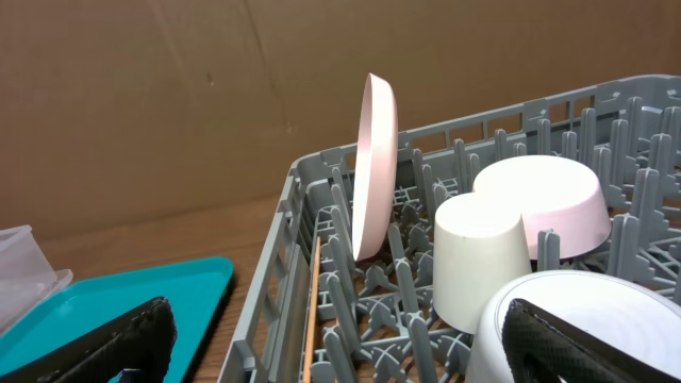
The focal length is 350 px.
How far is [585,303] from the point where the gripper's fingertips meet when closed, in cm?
15.4

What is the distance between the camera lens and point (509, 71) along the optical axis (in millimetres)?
547

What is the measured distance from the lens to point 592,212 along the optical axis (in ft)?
0.885

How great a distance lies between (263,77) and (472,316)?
1.580ft

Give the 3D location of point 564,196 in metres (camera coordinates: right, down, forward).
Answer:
(0.182, 0.005, 0.274)

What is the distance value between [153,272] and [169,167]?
0.236 metres

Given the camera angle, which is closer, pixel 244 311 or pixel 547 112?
pixel 244 311

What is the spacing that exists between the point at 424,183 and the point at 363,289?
0.522 ft

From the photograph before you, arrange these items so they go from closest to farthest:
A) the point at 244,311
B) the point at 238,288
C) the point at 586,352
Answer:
the point at 586,352 < the point at 244,311 < the point at 238,288

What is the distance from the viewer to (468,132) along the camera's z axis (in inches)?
19.92

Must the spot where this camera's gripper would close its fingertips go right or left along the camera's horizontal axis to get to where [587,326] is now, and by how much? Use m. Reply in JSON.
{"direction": "right", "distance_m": 0.121}

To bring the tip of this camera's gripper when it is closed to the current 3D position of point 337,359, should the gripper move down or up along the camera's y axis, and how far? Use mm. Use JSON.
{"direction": "down", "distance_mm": 75}

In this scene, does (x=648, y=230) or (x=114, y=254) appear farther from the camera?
(x=114, y=254)

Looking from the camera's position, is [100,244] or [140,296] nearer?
[140,296]

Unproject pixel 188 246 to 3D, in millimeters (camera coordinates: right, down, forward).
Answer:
(-245, 93, 568)

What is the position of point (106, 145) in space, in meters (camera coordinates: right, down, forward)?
(-0.430, -0.083, 0.639)

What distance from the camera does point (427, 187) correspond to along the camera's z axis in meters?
0.425

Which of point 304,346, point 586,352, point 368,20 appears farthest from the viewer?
point 368,20

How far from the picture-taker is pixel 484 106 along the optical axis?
57.3 centimetres

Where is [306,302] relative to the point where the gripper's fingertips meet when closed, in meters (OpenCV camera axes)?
(-0.030, 0.079, 0.252)

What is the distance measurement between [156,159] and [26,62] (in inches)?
9.98

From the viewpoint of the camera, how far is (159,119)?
0.611 meters

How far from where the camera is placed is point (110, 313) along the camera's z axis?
1.484ft

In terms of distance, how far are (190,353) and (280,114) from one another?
0.390m

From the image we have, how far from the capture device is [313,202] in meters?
0.496

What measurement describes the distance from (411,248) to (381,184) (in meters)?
0.151

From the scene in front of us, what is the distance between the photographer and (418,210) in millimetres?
463
